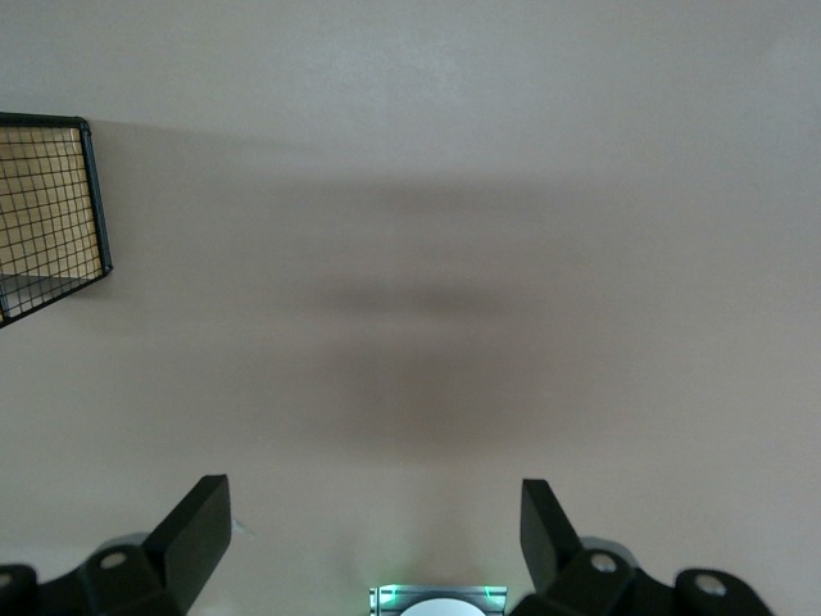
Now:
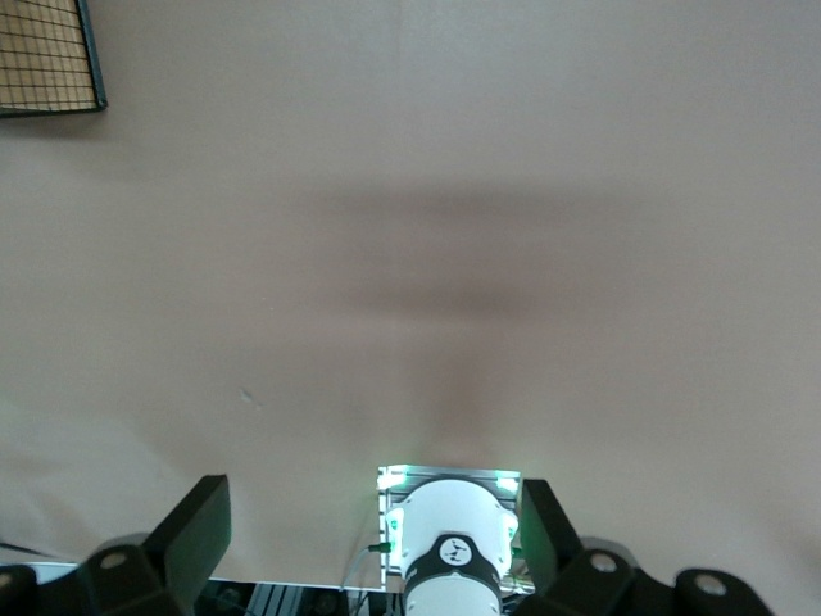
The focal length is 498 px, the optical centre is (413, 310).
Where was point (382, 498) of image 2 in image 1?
[374, 614]
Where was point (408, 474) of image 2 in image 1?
[398, 592]
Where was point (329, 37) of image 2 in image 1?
[328, 215]
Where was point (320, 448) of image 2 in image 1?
[311, 571]
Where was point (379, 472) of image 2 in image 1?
[370, 593]
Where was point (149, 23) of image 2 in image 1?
[158, 201]
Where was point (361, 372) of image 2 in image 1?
[353, 501]
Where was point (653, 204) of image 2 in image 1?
[622, 353]
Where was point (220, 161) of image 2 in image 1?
[221, 317]
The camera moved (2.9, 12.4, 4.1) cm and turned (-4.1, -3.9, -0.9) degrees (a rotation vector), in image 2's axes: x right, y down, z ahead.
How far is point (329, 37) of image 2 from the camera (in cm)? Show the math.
In image 1: (328, 215)
Lens distortion: small
Corrected for the turn = (328, 215) rotated by (4.1, 3.9, 0.9) degrees = (363, 177)
Parallax in y = 177 - 37 = 140 px
Pixels from centre = 177 - 310 = -133 px
Depth = (focal length * move down - pixels from centre * move ahead) / parallax = (498 * 12.4 - (-133) * 4.1) / 140 = (6175.2 - (-545.3)) / 140 = 6720.5 / 140 = 48.0 cm
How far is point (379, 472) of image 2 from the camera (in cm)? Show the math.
In image 1: (370, 593)
Lens distortion: small
Corrected for the turn = (370, 593) rotated by (4.1, 3.9, 0.9) degrees = (401, 546)
Parallax in y = 546 - 472 = 74 px
Pixels from centre = 546 - 310 = 236 px
Depth = (focal length * move down - pixels from centre * move ahead) / parallax = (498 * 12.4 - 236 * 4.1) / 74 = (6175.2 - 967.6) / 74 = 5207.6 / 74 = 70.4 cm
